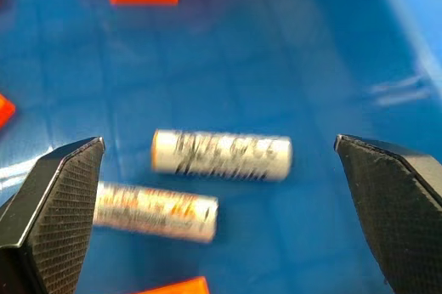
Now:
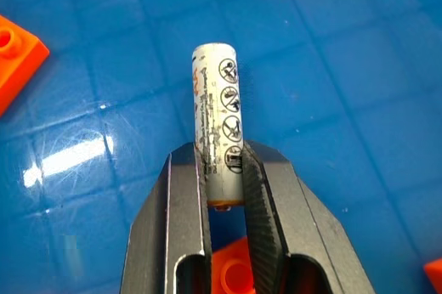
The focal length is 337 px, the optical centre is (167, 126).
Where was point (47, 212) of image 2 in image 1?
out of view
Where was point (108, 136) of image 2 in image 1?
hidden
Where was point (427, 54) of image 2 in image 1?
hidden
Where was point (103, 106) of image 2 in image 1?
hidden
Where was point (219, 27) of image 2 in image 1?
[174, 101]
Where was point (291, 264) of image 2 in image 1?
on the gripper
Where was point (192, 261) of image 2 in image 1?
on the gripper
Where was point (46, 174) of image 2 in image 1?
hidden
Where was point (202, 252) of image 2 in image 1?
on the gripper
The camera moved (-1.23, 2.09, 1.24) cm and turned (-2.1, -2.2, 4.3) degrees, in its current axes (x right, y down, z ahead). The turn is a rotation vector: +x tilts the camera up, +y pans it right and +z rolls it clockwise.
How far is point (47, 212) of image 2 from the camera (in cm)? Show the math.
In image 1: out of view, so can't triangulate
Depth by eye ≈ 11.1 cm
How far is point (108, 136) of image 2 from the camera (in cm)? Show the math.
In image 1: hidden, so can't triangulate
Depth by eye ≈ 11.7 cm
